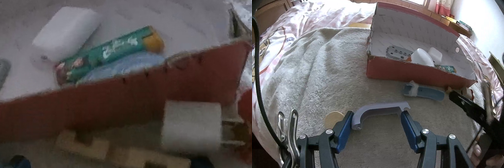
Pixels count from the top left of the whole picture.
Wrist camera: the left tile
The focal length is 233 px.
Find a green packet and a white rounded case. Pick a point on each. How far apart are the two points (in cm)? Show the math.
Green packet: at (107, 55), depth ≈ 15.7 cm
White rounded case: at (66, 30), depth ≈ 17.2 cm
Offset across the image ≈ 3.8 cm
Depth offset = 17.2 - 15.7 = 1.5 cm
Total distance = sqrt(offset across the image^2 + depth offset^2) = sqrt(3.8^2 + 1.5^2) = 4.1 cm
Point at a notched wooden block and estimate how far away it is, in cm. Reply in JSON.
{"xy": [122, 156], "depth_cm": 12.1}
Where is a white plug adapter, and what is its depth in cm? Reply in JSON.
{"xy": [190, 127], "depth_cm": 10.2}
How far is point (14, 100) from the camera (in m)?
0.107
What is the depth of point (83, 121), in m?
0.129
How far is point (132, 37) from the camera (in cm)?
16.1
